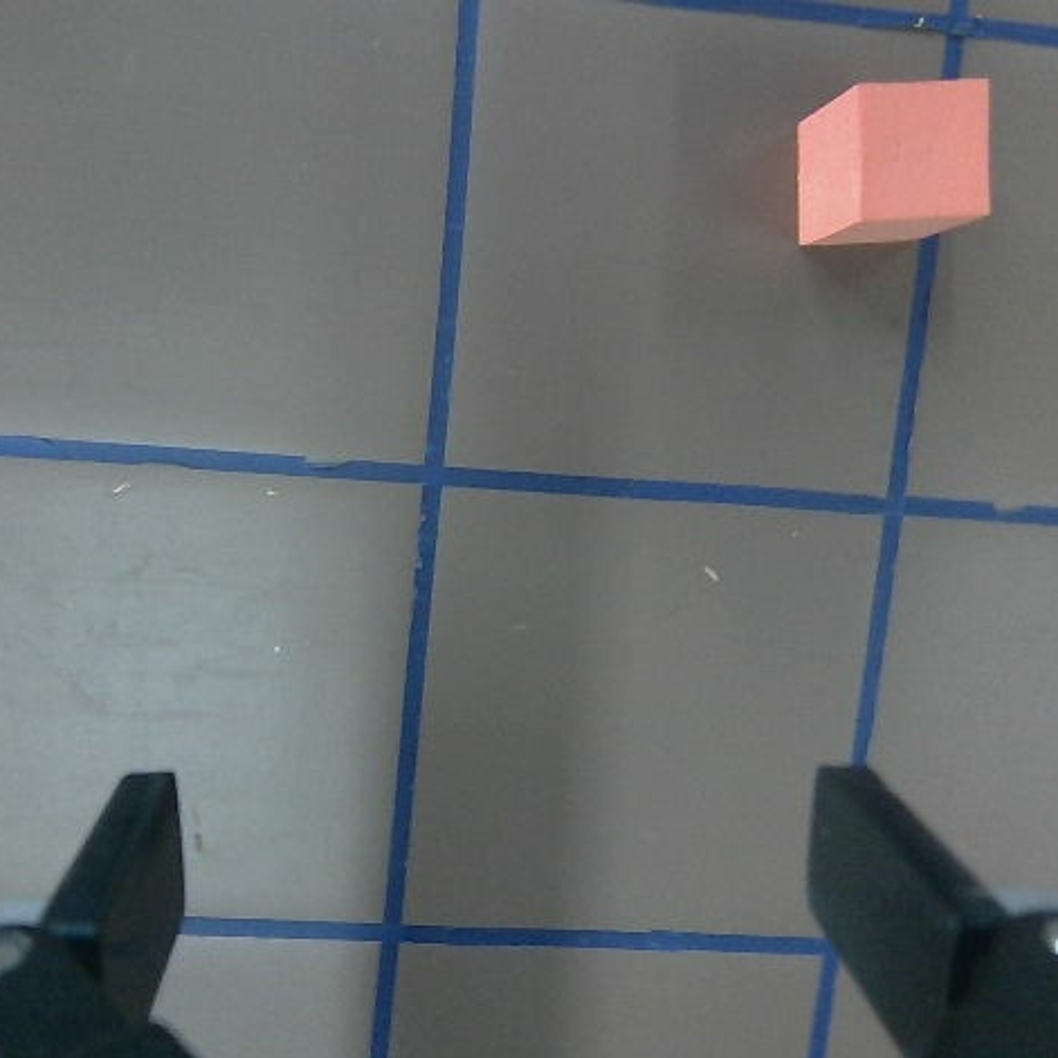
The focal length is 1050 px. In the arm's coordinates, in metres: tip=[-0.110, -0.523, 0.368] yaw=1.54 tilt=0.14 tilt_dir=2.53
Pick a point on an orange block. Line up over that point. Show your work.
Orange block: at (897, 151)
Where the gripper would land: (400, 549)
Offset right in the picture ≈ 0.221 m
Offset up in the picture ≈ 0.178 m
Picture right, in the arm's axes = (cos(yaw), sin(yaw)) = (cos(1.54), sin(1.54)) = (0.031, 1.000)
Picture up, in the arm's axes = (-sin(yaw), cos(yaw)) = (-1.000, 0.031)
Move = offset right × picture right + offset up × picture up = 0.221 × (0.031, 1.000) + 0.178 × (-1.000, 0.031) = (-0.171, 0.227) m
Goal = tip + move = (-0.110, -0.523) + (-0.171, 0.227) = (-0.281, -0.296) m
Distance to move = √((-0.171)² + 0.227²) = 0.284 m
Lined up before moving (within 0.02 m)? 0.284 ≥ 0.02, so no
